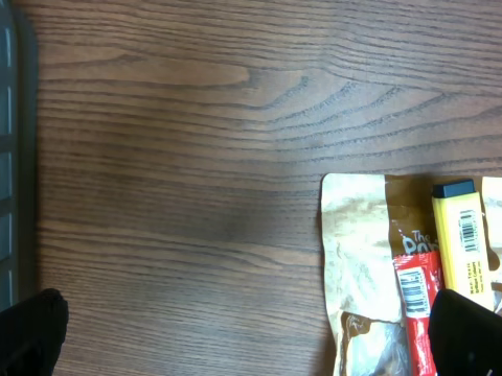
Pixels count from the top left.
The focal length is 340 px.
Lateral shift needed to align the end effector with the barcode label near x=468, y=215? Tell me briefly. Answer: Roughly 13.7cm right.
Question for the scene: gripper goes 8cm ahead in its facing direction — is the barcode label near x=468, y=215 still beyond it? Reply YES or NO. Answer: YES
